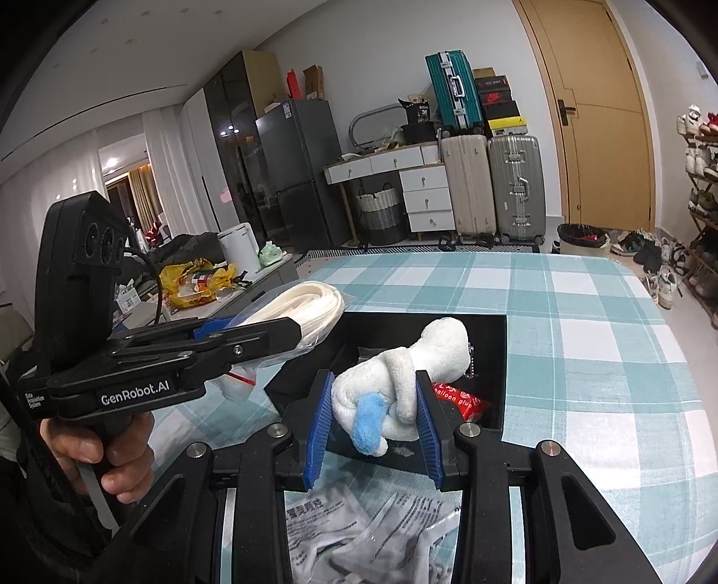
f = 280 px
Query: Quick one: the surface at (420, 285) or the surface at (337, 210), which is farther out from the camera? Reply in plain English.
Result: The surface at (337, 210) is farther.
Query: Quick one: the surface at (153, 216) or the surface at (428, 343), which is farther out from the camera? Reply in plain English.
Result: The surface at (153, 216) is farther.
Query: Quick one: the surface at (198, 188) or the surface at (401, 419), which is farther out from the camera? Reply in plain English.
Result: The surface at (198, 188) is farther.
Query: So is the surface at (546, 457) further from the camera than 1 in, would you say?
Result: yes
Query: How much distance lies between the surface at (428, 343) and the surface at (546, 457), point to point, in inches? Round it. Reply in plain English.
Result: ~3 in
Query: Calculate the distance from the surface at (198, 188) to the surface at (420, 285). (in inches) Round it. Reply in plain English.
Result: I'd say 141 in.
